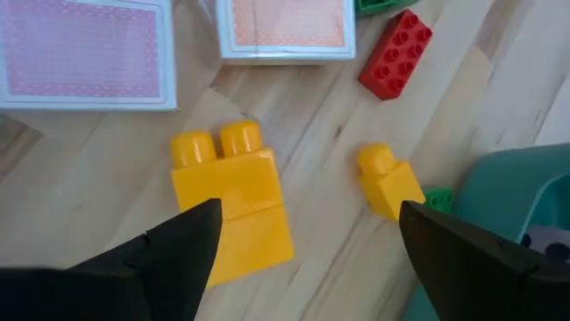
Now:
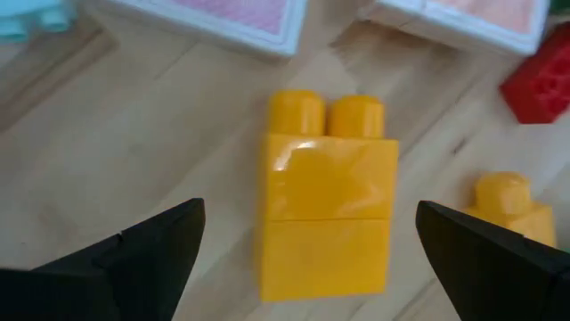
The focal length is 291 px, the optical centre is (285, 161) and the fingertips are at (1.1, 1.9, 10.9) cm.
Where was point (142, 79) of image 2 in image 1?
[69, 154]
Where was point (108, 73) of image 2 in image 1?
[40, 157]
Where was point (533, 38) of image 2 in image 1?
[351, 47]
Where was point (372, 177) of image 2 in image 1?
[259, 180]
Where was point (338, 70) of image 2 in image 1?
[223, 102]
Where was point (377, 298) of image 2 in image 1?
[306, 260]
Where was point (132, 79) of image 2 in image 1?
[61, 156]
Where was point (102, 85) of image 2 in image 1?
[39, 167]
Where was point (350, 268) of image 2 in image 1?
[263, 247]
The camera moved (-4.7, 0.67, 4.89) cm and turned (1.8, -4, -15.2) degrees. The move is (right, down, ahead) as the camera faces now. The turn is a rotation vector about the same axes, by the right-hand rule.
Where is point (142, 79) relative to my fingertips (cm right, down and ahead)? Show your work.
Match in image 1: (69, 154)
Lens distortion: small
Corrected for the turn = (69, 154) rotated by (-1.8, 4, 15.2) degrees = (107, 112)
Parallax in x = 107 − 142 = -35 px
Pixels from centre = 107 − 285 = -178 px
Depth = (focal length × move right − pixels from centre × move ahead) ÷ parallax = (291 × (-4.7) − (-178) × 4.89) ÷ (-35) = (-1367.7 − (-870.42)) ÷ (-35) = -497.28 ÷ (-35) = 14.2 cm
Right of the camera = (x − centre x) × depth ÷ focal length = (142 − 285) × 14.2 ÷ 291 = -7.0 cm
Down from the camera = (y − centre y) × depth ÷ focal length = (79 − 161) × 14.2 ÷ 291 = -4.0 cm
From the fingertips = (right, down, depth) − fingertips = (-7.0, -4.0, 14.2) − (1.1, 1.9, 10.9) = (-8.1, -5.9, 3.3) cm
Between the fingers? no
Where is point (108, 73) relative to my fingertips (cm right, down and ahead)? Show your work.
Match in image 1: (40, 157)
Lens distortion: small
Corrected for the turn = (40, 157) rotated by (-1.8, 4, 15.2) degrees = (81, 108)
Parallax in y = 108 − 73 = 35 px
Pixels from centre = 108 − 161 = -53 px
Depth = (focal length × move down − pixels from centre × move ahead) ÷ parallax = (291 × 0.67 − (-53) × 4.89) ÷ 35 = (194.97 − (-259.17)) ÷ 35 = 454.14 ÷ 35 = 13.0 cm
Right of the camera = (x − centre x) × depth ÷ focal length = (108 − 285) × 13.0 ÷ 291 = -7.9 cm
Down from the camera = (y − centre y) × depth ÷ focal length = (73 − 161) × 13.0 ÷ 291 = -3.9 cm
From the fingertips = (right, down, depth) − fingertips = (-7.9, -3.9, 13.0) − (1.1, 1.9, 10.9) = (-9.0, -5.8, 2.1) cm
Between the fingers? no
